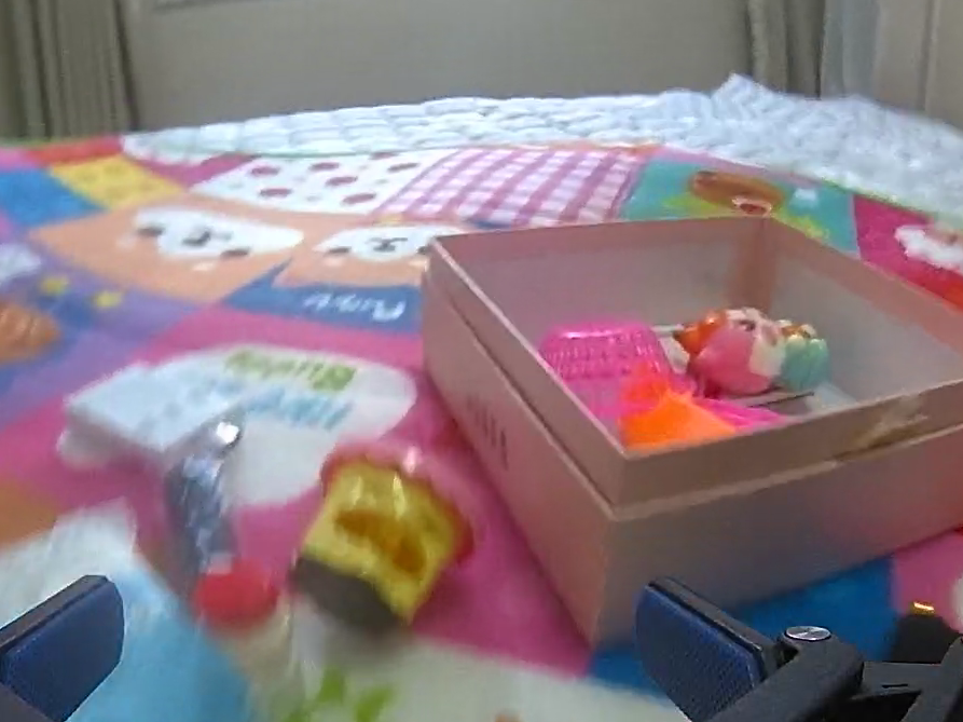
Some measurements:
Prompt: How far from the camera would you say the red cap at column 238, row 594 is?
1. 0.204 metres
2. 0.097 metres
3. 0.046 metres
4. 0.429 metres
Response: 1

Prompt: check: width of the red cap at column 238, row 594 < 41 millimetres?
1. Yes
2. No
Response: 1

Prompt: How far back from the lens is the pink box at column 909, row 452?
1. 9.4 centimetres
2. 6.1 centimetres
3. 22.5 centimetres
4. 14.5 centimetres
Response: 3

